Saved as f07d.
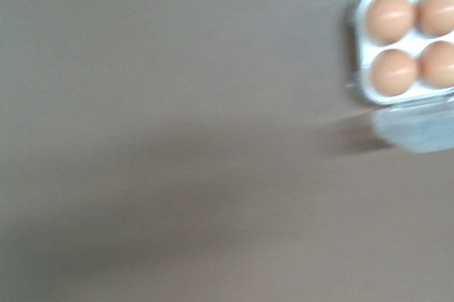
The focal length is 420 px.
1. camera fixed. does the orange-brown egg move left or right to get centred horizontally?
left
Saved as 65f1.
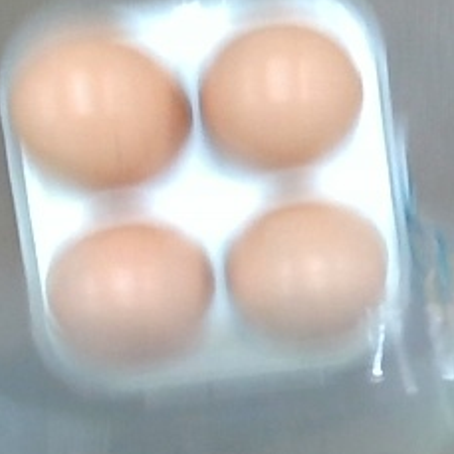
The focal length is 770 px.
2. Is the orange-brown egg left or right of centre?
left
